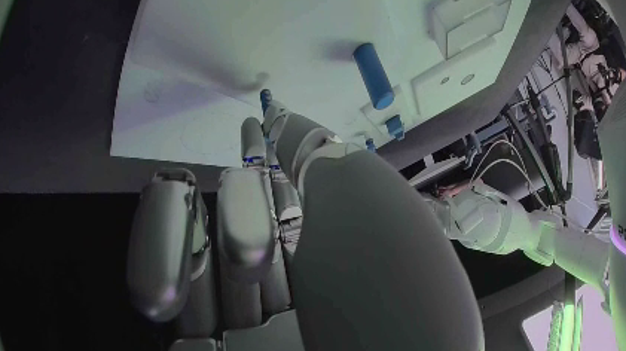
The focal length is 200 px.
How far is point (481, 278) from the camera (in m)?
2.486
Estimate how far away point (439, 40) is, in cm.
13.7
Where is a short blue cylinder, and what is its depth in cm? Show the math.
Location: (381, 92)
Endpoints: (362, 44), (386, 107)
Apparent size = sqrt((386 - 362)**2 + (107 - 44)**2) = 67 px
Physical size ~ 4.1 cm
Distance = focal length * physical size / apparent size = 200 * 4.1 / 67 = 12.2 cm
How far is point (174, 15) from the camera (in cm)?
6.4
